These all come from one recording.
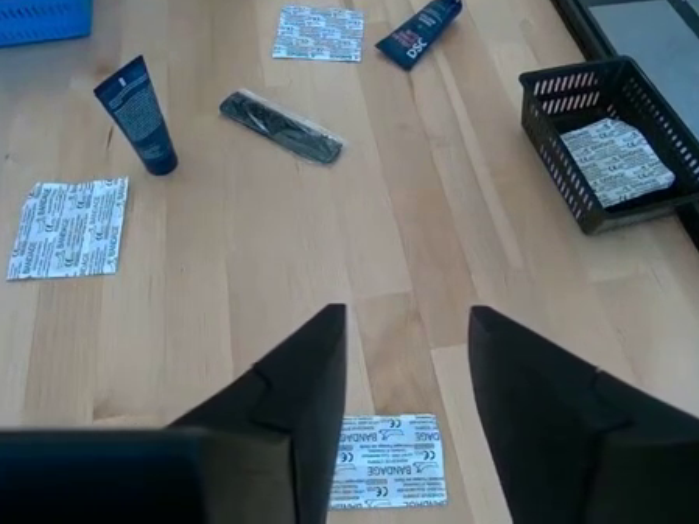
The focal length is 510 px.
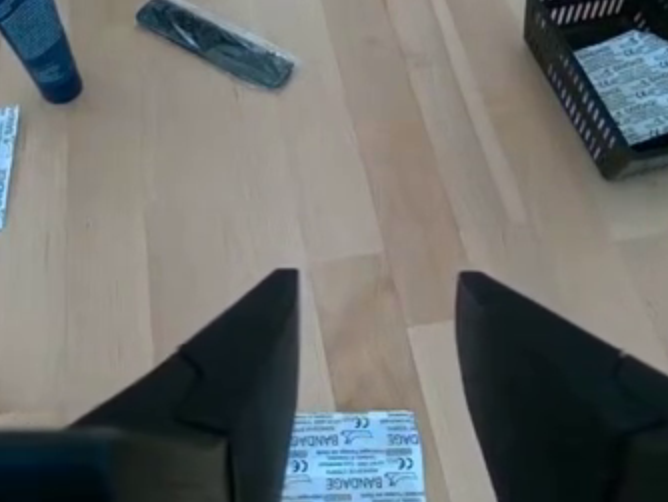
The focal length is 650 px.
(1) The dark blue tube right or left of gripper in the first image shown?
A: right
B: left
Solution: B
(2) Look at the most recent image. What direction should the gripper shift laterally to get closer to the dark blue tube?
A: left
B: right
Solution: A
